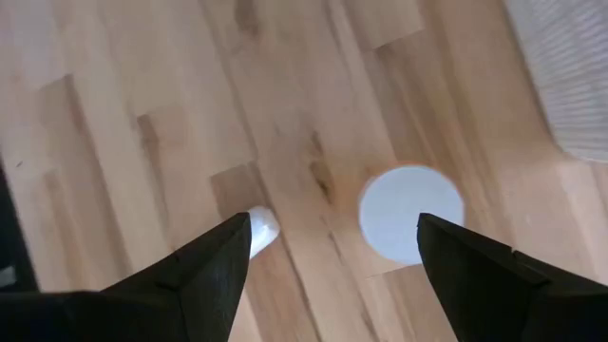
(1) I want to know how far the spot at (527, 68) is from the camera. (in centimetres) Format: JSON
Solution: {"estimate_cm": 18.7}
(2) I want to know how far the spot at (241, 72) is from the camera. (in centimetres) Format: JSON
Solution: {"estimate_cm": 22.4}
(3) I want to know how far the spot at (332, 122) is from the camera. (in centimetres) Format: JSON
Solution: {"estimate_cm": 21.2}
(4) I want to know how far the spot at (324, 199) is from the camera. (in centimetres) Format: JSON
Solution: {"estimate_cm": 21.4}
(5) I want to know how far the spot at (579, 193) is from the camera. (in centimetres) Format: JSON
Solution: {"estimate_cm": 18.4}
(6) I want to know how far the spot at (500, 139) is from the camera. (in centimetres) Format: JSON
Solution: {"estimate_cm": 19.2}
